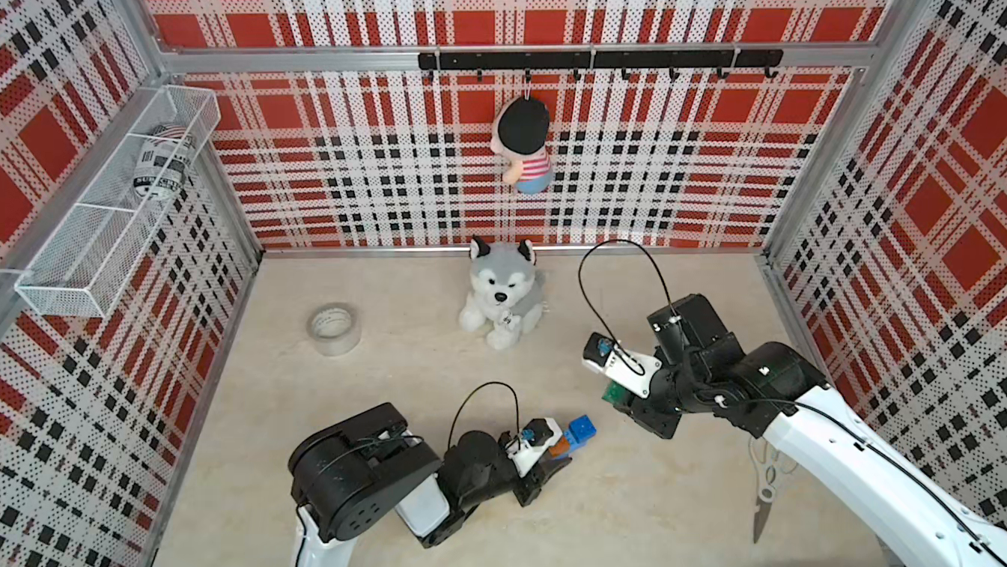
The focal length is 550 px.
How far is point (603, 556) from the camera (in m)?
0.83
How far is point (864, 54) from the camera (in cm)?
91.3
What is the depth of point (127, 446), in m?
0.85
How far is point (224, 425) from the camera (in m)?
0.97
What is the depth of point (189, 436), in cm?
100.9
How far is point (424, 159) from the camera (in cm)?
111.0
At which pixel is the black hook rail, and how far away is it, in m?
(720, 60), 0.901 m
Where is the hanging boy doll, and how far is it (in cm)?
(521, 129), 94.4 cm
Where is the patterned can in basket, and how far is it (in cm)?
(166, 155), 79.1 cm
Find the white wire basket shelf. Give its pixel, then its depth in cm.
(81, 267), 69.8 cm
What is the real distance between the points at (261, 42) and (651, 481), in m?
0.97
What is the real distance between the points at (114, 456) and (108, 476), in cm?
3.1
